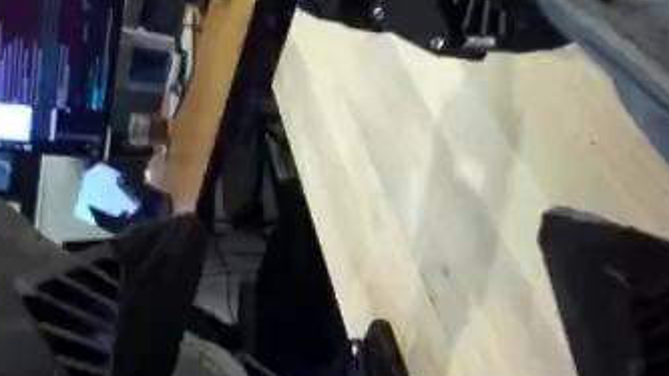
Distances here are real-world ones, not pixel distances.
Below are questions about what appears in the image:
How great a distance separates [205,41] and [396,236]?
1.17 metres

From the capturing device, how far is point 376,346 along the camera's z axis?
0.57 meters

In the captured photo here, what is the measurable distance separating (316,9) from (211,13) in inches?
52.50

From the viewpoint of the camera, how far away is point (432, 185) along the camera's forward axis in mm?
539

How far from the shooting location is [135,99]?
78.57 inches

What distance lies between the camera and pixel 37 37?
1683 millimetres

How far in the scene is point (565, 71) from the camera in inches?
16.16

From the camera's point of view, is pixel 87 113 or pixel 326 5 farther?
pixel 87 113

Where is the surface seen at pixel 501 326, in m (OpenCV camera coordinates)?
(0.101, 0.084, 0.443)

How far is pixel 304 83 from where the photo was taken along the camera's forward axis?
82.9 cm

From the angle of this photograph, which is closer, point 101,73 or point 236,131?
point 236,131

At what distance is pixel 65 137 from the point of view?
1.84 meters

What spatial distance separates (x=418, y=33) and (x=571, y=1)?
0.236 ft

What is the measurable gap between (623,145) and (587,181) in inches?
1.19

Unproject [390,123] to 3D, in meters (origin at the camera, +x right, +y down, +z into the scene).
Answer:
(0.047, -0.054, 0.614)

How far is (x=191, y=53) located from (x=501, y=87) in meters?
1.39

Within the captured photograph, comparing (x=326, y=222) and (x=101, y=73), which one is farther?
(x=101, y=73)

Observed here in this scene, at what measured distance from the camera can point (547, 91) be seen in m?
0.42

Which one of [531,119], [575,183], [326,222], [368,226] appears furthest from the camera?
[326,222]

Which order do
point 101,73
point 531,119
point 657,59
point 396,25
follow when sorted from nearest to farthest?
point 657,59, point 396,25, point 531,119, point 101,73

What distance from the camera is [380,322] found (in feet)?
1.90

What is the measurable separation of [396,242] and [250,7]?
2.849 feet

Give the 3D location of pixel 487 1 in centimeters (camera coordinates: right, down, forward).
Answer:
(6.6, -8.1, 31.3)
